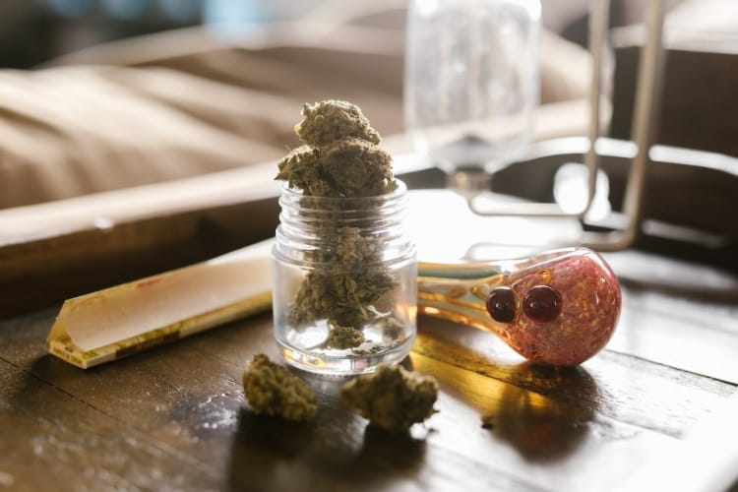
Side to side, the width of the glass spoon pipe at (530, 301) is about 1.4 in.
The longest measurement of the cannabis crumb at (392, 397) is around 1.2 in.
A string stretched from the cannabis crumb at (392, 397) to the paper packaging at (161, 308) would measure 4.7 in.
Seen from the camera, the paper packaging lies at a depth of 17.6 in.
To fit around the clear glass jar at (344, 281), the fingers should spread 1.9 in.
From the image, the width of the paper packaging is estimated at 1.0 in.
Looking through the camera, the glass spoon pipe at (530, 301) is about 16.0 in away.
